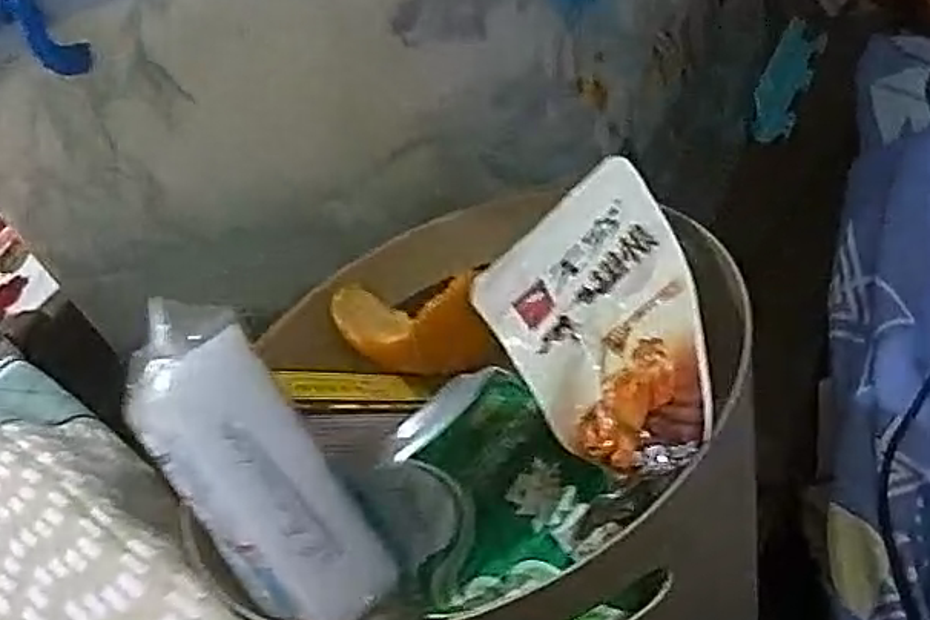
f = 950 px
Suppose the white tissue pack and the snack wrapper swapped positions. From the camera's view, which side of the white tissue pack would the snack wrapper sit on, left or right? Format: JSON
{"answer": "left"}
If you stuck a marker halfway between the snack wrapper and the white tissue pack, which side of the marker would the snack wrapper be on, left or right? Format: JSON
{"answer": "right"}
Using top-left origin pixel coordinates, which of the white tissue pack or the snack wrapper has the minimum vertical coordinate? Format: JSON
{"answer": "the snack wrapper"}
